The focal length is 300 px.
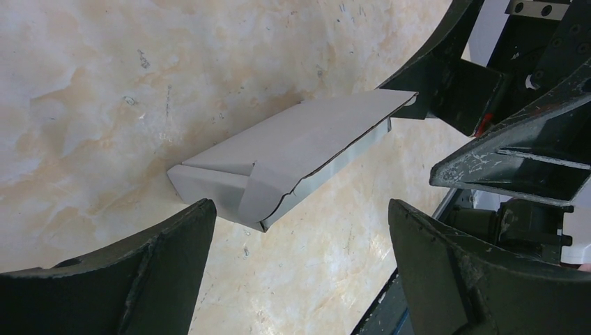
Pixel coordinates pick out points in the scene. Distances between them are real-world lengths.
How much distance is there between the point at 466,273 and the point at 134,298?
8.8 cm

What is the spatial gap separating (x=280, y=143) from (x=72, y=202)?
110 millimetres

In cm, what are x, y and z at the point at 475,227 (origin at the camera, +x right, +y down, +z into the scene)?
(27.2, 9.4, 46.4)

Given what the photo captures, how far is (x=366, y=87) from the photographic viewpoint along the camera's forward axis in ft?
1.09

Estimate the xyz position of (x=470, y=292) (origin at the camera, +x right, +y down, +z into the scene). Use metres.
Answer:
(0.044, 0.032, 0.077)

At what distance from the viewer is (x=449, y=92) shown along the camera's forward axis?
0.24 metres

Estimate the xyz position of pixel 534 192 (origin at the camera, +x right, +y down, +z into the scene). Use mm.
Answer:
(129, 14, 165)

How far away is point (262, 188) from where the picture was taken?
12.5 centimetres

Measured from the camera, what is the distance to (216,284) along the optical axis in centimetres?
20.9

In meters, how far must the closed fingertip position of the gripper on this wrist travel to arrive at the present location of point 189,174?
0.07

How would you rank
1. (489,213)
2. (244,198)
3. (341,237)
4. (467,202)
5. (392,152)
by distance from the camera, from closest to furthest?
(244,198), (341,237), (392,152), (489,213), (467,202)

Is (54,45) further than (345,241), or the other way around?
(345,241)

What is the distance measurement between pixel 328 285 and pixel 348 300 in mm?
42

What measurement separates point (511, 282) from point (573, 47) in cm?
17.5

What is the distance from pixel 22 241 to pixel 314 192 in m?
0.20

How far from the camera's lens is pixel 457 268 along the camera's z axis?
0.08m

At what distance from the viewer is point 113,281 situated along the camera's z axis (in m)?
0.07

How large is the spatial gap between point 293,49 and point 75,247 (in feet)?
0.68

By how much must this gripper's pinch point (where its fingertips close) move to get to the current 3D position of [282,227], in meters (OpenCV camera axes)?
(-0.015, 0.030, 0.102)

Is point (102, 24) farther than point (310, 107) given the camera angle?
No

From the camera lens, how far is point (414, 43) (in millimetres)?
415

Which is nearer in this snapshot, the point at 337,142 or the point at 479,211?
the point at 337,142

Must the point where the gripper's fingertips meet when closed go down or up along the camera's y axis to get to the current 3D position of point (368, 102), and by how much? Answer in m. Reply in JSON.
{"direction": "up", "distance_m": 0.060}

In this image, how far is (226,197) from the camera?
145 millimetres

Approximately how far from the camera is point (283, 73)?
0.816 feet

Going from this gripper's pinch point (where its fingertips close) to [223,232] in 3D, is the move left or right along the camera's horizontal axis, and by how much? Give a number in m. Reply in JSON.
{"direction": "left", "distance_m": 0.054}

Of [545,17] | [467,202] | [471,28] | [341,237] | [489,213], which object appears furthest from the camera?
[467,202]
